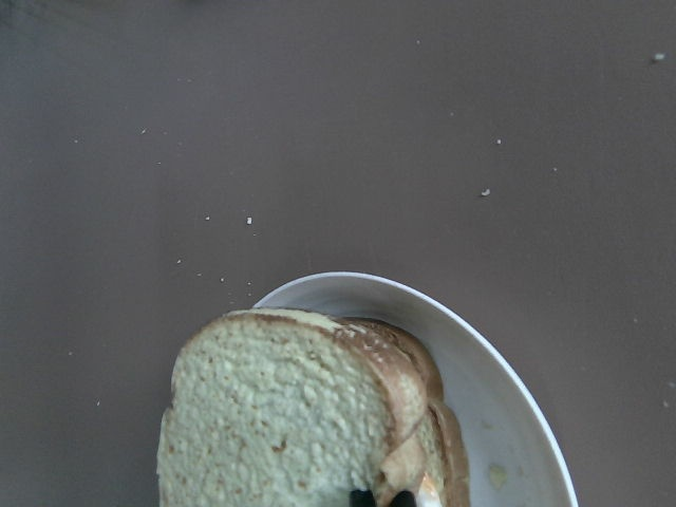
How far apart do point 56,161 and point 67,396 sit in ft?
0.73

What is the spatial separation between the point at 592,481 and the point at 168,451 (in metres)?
0.16

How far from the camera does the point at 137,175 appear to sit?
382 millimetres

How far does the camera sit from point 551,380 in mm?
196

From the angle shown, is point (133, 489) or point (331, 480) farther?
point (133, 489)

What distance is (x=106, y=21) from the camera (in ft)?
1.40

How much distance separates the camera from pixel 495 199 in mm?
214

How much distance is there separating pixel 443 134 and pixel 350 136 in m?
0.05

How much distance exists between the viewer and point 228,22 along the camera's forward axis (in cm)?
32.7

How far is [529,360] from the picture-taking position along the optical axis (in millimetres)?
202

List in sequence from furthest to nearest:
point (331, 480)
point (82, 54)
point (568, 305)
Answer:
point (82, 54) → point (568, 305) → point (331, 480)

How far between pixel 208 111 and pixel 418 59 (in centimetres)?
16.0

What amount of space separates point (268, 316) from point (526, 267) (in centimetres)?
11.2

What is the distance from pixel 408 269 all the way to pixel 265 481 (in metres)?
0.12

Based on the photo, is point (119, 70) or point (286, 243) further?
point (119, 70)

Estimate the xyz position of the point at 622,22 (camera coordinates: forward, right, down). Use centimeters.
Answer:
(18.8, 10.9, -8.9)

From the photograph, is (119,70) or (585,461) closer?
(585,461)

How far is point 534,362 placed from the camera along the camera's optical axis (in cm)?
20.0

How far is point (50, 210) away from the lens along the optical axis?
473 mm

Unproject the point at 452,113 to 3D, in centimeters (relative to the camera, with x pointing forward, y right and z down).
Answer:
(22.8, 5.3, -6.5)

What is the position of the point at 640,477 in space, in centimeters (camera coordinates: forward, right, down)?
(17.6, 10.9, 8.2)

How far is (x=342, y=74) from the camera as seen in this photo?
0.878 feet

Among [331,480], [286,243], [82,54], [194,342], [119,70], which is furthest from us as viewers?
[82,54]
